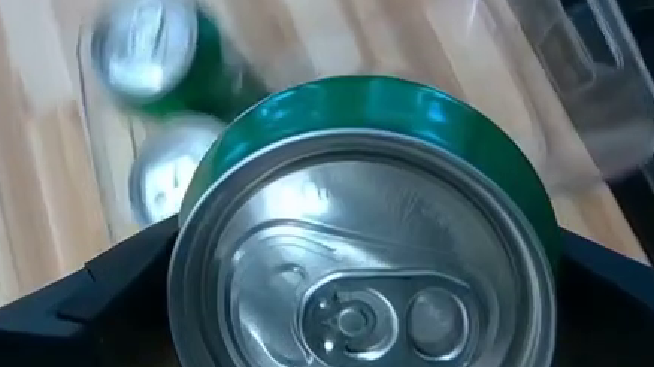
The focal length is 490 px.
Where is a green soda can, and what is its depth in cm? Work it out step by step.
Pixel: (172, 66)
Endpoints: (121, 102), (216, 26)
Size in the image = √((216 - 121)² + (102 - 26)²) = 122 px
True size ≈ 5.8 cm
Distance = focal length · true size / size in the image = 490 · 5.8 / 122 = 23.3 cm
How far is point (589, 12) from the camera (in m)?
0.243
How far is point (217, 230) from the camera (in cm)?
7.7
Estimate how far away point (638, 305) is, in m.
0.066
